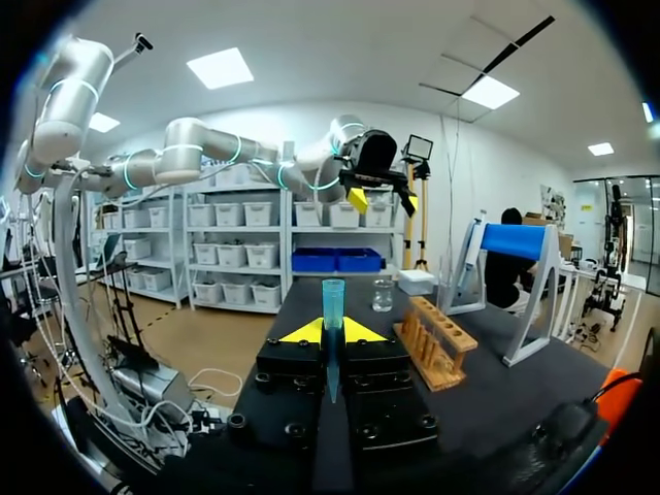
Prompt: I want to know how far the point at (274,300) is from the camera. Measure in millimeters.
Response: Estimated at 2119 millimeters.

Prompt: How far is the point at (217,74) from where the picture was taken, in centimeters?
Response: Approximately 154.5 centimeters.

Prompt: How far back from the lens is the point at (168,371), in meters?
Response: Maybe 0.654 meters.

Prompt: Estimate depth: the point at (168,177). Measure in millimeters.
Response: Somewhere near 435 millimeters.

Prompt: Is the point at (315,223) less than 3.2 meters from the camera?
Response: yes

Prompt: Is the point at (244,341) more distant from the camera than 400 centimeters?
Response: no

